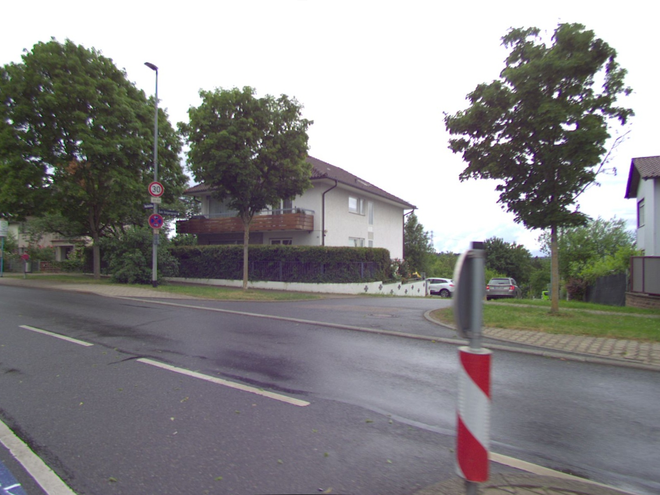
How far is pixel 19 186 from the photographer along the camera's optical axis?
57.2ft

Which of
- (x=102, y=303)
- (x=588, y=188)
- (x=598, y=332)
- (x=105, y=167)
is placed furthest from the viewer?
(x=105, y=167)

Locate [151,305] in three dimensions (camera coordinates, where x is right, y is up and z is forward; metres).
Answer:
(-5.13, -1.60, 11.49)

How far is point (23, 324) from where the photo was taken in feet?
27.4

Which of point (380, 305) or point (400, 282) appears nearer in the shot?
point (380, 305)

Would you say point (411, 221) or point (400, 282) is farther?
point (411, 221)

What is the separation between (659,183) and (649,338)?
19884 mm

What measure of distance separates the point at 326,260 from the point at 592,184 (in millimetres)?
11280

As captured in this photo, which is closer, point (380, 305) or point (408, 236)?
point (380, 305)

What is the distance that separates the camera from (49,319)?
8999 mm

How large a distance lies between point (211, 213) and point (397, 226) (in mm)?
16192

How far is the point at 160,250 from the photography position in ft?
59.3

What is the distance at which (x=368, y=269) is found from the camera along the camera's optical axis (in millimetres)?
20747

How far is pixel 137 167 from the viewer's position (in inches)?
759

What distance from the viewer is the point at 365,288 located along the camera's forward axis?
2022 centimetres

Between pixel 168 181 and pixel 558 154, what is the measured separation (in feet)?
67.0

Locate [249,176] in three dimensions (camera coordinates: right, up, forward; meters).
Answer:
(-2.92, 2.48, 14.67)

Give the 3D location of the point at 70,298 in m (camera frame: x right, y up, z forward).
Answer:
(-8.87, -1.69, 13.55)

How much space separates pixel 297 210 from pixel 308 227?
4.92 ft

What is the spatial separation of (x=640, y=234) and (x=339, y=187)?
18.9 m

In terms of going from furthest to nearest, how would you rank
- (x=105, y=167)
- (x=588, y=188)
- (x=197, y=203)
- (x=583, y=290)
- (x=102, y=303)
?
(x=197, y=203) → (x=583, y=290) → (x=105, y=167) → (x=102, y=303) → (x=588, y=188)

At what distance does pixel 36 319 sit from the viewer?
8.88m

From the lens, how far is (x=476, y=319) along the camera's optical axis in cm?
888
